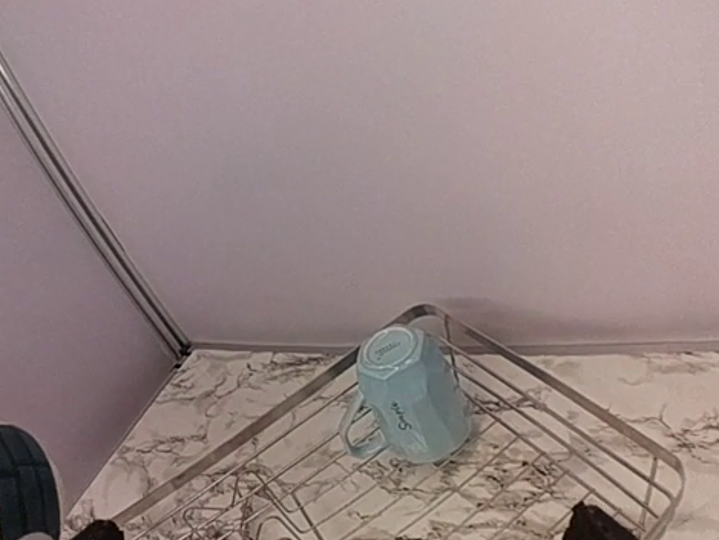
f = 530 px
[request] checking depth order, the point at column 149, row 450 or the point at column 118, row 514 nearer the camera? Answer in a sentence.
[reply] Of the point at column 149, row 450 and the point at column 118, row 514, the shallower in depth is the point at column 118, row 514.
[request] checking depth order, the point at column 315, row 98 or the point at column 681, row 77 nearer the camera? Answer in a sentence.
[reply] Of the point at column 315, row 98 and the point at column 681, row 77, the shallower in depth is the point at column 681, row 77.
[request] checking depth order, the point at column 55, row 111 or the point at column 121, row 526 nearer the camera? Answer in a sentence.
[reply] Of the point at column 55, row 111 and the point at column 121, row 526, the shallower in depth is the point at column 121, row 526.
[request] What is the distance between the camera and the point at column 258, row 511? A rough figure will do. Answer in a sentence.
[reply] Looking through the camera, the point at column 258, row 511 is about 508 mm away.
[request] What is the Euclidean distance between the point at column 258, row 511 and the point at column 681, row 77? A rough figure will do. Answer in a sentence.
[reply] The estimated distance from the point at column 681, row 77 to the point at column 258, row 511 is 560 mm.
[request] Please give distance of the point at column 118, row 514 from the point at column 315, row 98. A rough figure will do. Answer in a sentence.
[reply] The segment joining the point at column 118, row 514 and the point at column 315, row 98 has a length of 552 mm.
